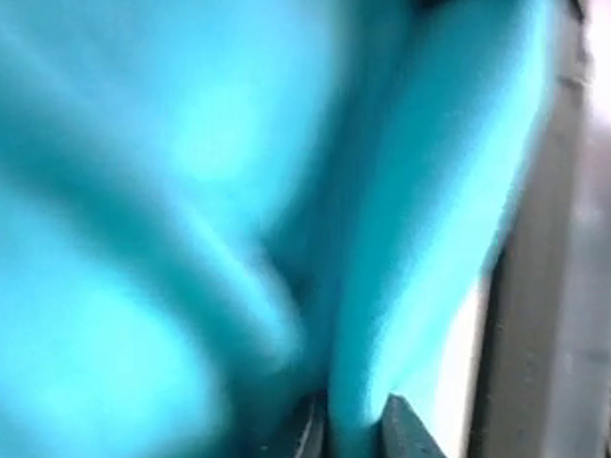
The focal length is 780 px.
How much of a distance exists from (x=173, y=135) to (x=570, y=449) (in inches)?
20.28

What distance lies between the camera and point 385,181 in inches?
6.14

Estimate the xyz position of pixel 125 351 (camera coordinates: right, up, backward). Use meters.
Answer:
(-0.028, -0.019, -0.120)

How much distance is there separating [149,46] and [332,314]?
0.056 meters

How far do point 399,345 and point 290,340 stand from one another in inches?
0.77

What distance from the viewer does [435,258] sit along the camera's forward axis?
148 millimetres

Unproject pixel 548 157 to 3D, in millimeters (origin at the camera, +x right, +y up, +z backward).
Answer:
(118, 34, -386)

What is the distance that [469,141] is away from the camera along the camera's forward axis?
6.16 inches

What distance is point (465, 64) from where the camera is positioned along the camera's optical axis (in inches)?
6.61

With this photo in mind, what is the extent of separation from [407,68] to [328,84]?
2.4 cm

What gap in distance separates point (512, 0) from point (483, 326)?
0.187 metres

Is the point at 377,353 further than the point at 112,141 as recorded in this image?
Yes

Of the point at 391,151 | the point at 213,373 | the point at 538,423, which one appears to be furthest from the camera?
the point at 538,423

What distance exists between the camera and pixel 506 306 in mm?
348

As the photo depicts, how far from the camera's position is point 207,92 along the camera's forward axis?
133 mm

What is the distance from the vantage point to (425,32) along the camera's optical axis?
181 millimetres

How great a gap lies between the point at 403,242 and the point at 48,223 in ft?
0.209

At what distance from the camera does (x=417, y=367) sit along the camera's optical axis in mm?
147

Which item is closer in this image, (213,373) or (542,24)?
(213,373)

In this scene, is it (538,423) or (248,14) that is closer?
(248,14)

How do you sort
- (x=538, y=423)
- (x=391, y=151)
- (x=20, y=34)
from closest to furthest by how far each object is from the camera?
1. (x=20, y=34)
2. (x=391, y=151)
3. (x=538, y=423)

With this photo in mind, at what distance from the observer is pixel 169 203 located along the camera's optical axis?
120 mm

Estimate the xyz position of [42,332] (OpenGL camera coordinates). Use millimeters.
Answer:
(-37, -15, -111)
